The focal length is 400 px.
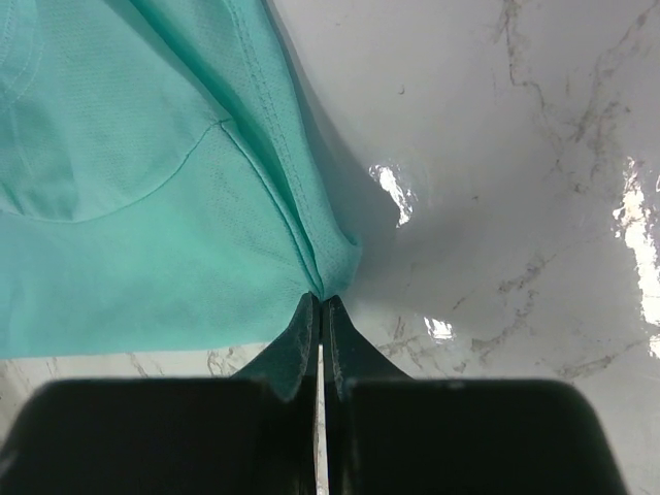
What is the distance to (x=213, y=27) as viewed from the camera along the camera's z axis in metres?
0.141

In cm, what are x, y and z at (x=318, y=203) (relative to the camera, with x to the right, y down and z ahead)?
(-0.4, -1.6, 14.3)

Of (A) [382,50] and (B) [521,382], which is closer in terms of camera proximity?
(B) [521,382]

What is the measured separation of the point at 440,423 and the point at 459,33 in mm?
109

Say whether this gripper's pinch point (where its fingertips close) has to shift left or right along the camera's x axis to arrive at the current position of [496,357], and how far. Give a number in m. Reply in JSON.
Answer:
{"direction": "right", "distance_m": 0.059}

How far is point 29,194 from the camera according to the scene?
0.229 metres

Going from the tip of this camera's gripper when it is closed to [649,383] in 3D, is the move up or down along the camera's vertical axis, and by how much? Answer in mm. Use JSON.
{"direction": "down", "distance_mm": 18}

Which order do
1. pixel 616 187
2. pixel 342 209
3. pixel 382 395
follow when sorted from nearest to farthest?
pixel 382 395
pixel 616 187
pixel 342 209

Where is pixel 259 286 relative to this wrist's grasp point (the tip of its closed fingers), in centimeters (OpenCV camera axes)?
(-2.8, -0.5, 2.4)

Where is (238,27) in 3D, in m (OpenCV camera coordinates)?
(-0.031, -0.076, 0.137)

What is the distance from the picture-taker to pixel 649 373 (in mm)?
114

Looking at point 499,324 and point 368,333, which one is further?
point 368,333

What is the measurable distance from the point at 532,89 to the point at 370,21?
50 millimetres

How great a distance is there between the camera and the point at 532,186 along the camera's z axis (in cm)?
11.2

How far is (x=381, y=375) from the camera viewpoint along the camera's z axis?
0.077m

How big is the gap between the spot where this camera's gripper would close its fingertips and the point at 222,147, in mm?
71

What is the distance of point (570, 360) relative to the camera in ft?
0.406

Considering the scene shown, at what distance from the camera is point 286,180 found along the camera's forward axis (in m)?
0.147

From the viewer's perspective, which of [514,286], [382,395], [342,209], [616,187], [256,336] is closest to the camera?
[382,395]

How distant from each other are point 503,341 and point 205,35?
0.148 meters

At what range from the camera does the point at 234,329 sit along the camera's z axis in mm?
193

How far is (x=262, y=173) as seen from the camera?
149mm

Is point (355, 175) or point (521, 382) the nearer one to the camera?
point (521, 382)

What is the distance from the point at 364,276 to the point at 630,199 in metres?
0.083

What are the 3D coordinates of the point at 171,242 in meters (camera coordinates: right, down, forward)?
(-0.074, -0.003, 0.191)

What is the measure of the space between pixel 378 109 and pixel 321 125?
0.071 ft

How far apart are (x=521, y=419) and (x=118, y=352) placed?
27.5 cm
